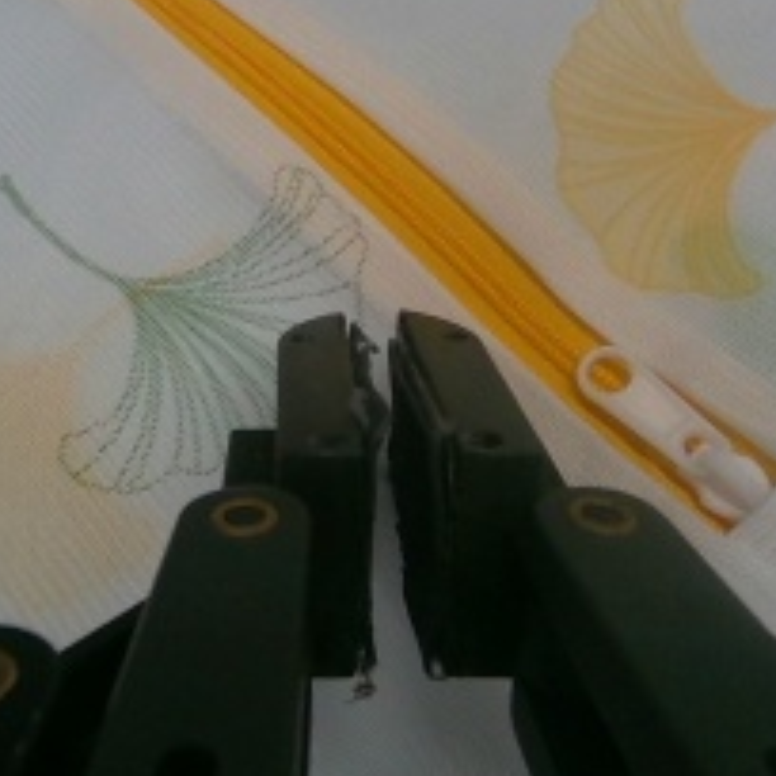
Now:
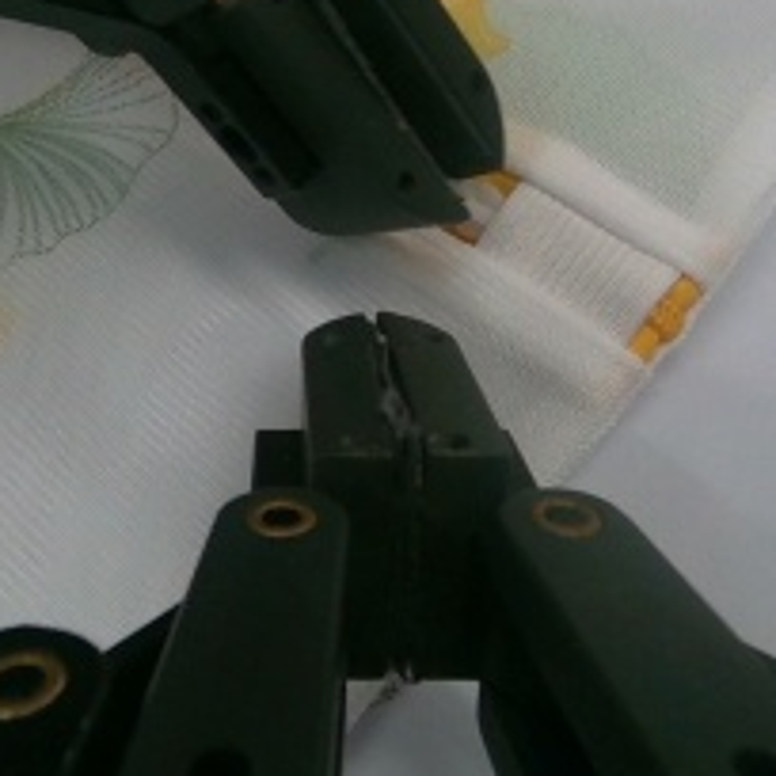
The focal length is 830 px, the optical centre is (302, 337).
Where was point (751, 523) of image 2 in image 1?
out of view
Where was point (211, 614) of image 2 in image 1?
on the gripper
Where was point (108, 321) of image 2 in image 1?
hidden
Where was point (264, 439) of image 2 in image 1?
on the gripper
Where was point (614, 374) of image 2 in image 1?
out of view
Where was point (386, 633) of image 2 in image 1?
on the gripper
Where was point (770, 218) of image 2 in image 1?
out of view
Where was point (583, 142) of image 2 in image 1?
out of view
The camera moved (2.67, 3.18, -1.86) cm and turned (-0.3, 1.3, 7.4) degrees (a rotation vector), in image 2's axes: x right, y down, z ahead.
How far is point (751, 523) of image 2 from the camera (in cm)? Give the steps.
Match in image 1: out of view, so can't triangulate
Depth by eye ≈ 10.0 cm
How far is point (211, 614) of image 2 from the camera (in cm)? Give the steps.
Match in image 1: it moves with the camera, so can't triangulate
Depth by eye ≈ 5.4 cm
